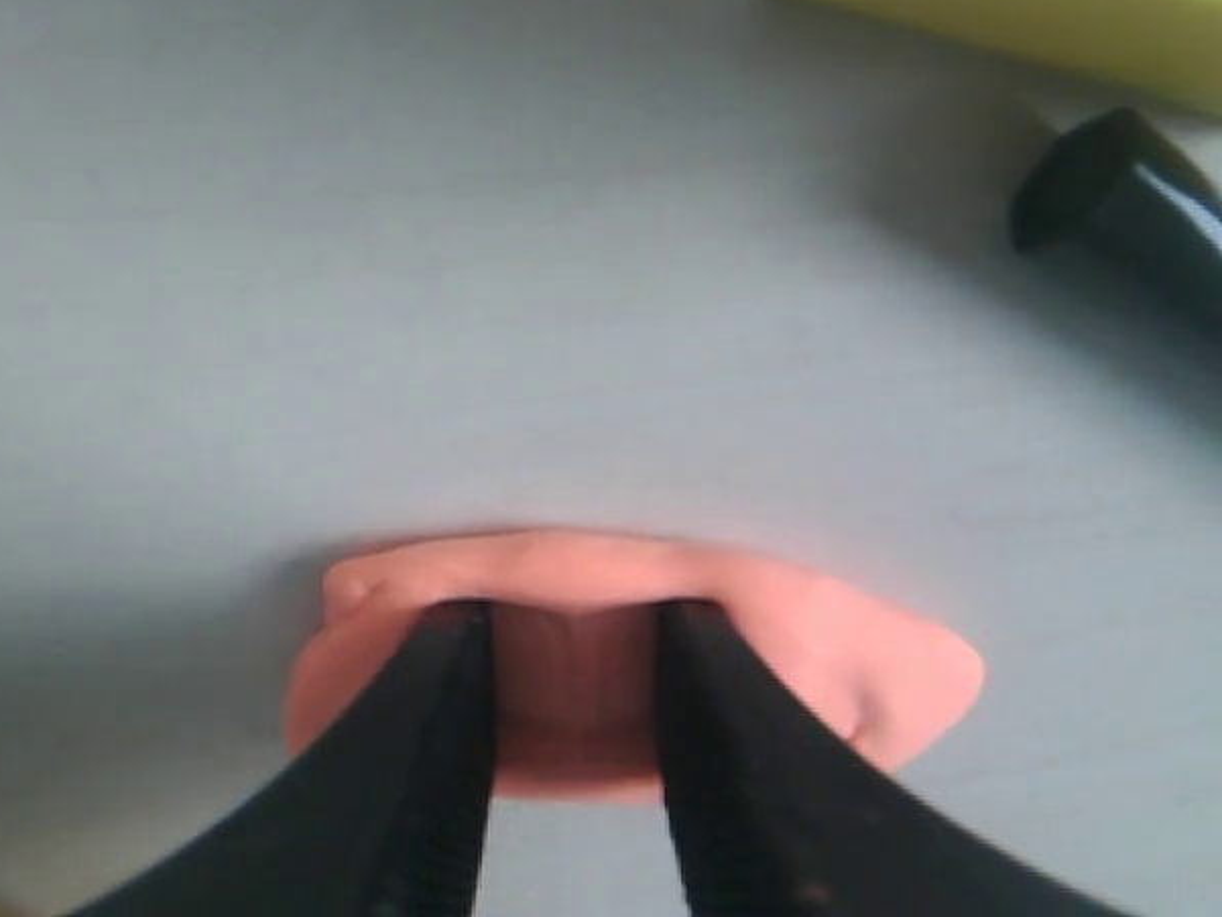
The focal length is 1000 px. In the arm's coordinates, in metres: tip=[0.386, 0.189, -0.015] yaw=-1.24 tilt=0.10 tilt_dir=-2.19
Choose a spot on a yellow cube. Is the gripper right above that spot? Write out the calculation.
Yellow cube: pixel (1115, 11)
Where the gripper would land: (581, 671)
Offset right in the image ≈ 0.042 m
Offset up in the image ≈ 0.076 m
Image right, in the arm's axes = (cos(yaw), sin(yaw)) = (cos(-1.24), sin(-1.24)) = (0.325, -0.946)
Image up, in the arm's axes = (-sin(yaw), cos(yaw)) = (0.946, 0.325)
Move = offset right × image right + offset up × image up = 0.042 × (0.325, -0.946) + 0.076 × (0.946, 0.325) = (0.086, -0.015) m
Goal = tip + move = (0.386, 0.189) + (0.086, -0.015) = (0.472, 0.174) m
Length of the move = √(0.086² + (-0.015)²) = 0.087 m
Lined up (within 0.02 m)? 0.087 ≥ 0.02, so no
